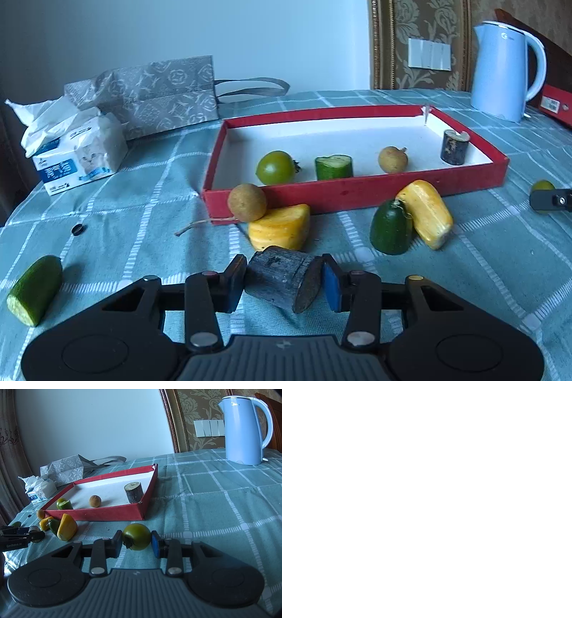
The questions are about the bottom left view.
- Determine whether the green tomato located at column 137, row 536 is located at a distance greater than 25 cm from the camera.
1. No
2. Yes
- 1
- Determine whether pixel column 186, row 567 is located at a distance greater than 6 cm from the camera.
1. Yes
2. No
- 1
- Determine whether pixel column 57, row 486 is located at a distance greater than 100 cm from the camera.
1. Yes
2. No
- 2
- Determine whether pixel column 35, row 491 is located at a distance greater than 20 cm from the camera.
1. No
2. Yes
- 2
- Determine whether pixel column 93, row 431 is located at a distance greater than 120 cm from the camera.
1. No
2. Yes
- 1
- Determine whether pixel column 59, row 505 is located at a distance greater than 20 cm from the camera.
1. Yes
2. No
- 1
